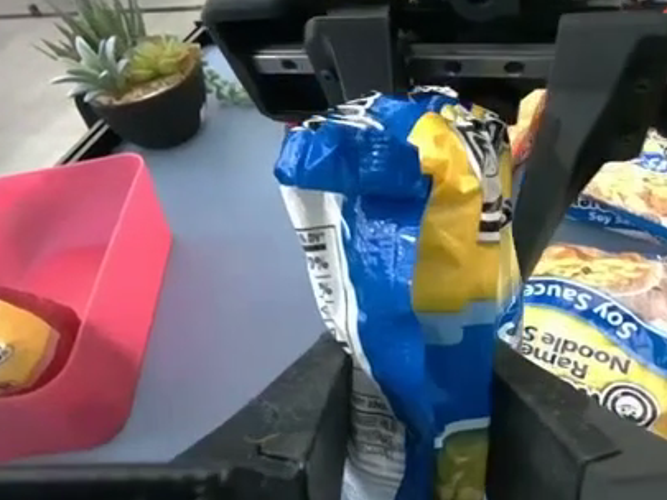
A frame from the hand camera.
The estimated depth of the spot at x=664, y=112 from the camera is 16.7 cm.
The camera sees the spot at x=275, y=203 at a depth of 40.4 cm.
Depth-wise, of the spot at x=531, y=183 and the spot at x=493, y=203, the nearer is the spot at x=493, y=203.
The vector from the spot at x=275, y=203 to the spot at x=420, y=191 has a length of 33.4 cm.
The camera sees the spot at x=331, y=152 at a depth of 7.9 cm.
